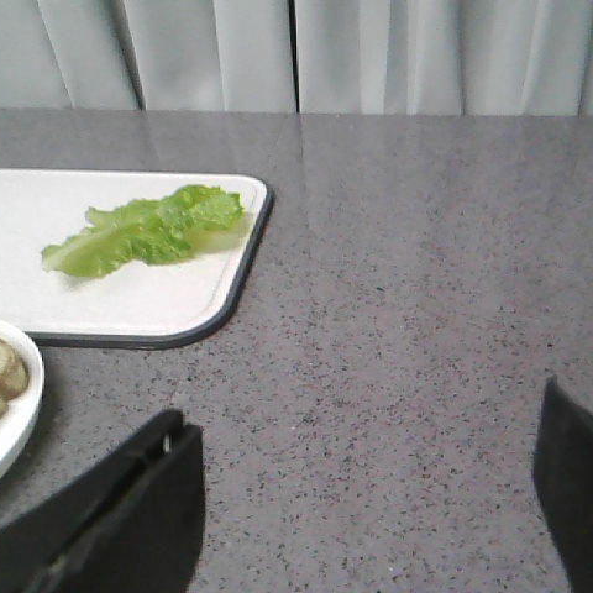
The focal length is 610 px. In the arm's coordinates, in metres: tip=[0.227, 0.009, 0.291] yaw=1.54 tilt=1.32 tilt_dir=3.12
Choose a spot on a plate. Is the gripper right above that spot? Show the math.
Plate: at (1, 445)
Spot straight below the gripper: below the image
Offset right in the image ≈ -0.201 m
Offset up in the image ≈ 0.144 m
Image right, in the arm's axes = (cos(yaw), sin(yaw)) = (cos(1.54), sin(1.54)) = (0.031, 1.000)
Image up, in the arm's axes = (-sin(yaw), cos(yaw)) = (-1.000, 0.031)
Move = offset right * image right + offset up * image up = -0.201 * (0.031, 1.000) + 0.144 * (-1.000, 0.031) = (-0.150, -0.197) m
New position = tip + move = (0.227, 0.009) + (-0.150, -0.197) = (0.077, -0.188) m
Length of the move = sqrt((-0.150)^2 + (-0.197)^2) = 0.248 m
Lined up (within 0.02 m)? 0.248 >= 0.02, so no
